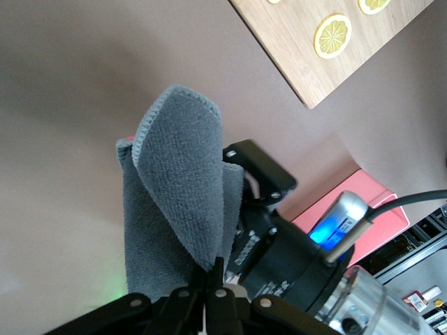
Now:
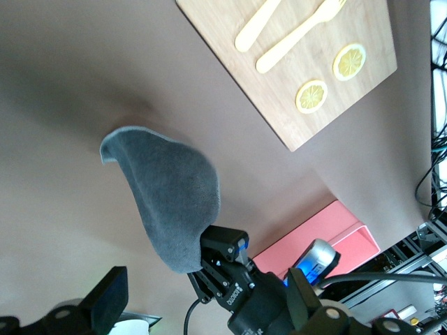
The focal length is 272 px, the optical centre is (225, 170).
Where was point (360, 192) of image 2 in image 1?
[385, 159]
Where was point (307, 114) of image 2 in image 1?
[328, 59]
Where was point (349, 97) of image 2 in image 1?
[377, 37]
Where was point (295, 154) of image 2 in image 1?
[314, 113]
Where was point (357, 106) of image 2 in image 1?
[385, 51]
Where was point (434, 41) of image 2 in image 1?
out of view
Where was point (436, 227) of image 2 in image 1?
out of view
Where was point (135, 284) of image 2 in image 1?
hidden
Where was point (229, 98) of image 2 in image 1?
[236, 41]
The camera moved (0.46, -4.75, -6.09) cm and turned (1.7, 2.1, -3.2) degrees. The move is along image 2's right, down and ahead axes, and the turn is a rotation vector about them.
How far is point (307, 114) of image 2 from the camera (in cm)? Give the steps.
In image 1: (328, 59)
Lens distortion: small
Corrected for the turn = (328, 59) rotated by (-1.7, -2.1, 3.2) degrees = (321, 75)
Shift in y = 75 - 114 = -39 px
Pixels from centre = 75 - 170 = -95 px
Depth = (focal length * move down - pixels from centre * move ahead) / shift = (272 * (-4.75) - (-95) * (-6.09)) / (-39) = (-1292 - 578.55) / (-39) = -1870.55 / (-39) = 48.0 cm
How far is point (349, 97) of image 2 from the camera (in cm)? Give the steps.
In image 1: (377, 37)
Lens distortion: small
Corrected for the turn = (377, 37) rotated by (-1.7, -2.1, 3.2) degrees = (369, 57)
Shift in y = 57 - 97 = -40 px
Pixels from centre = 57 - 170 = -113 px
Depth = (focal length * move down - pixels from centre * move ahead) / shift = (272 * (-4.75) - (-113) * (-6.09)) / (-40) = (-1292 - 688.17) / (-40) = -1980.17 / (-40) = 49.5 cm
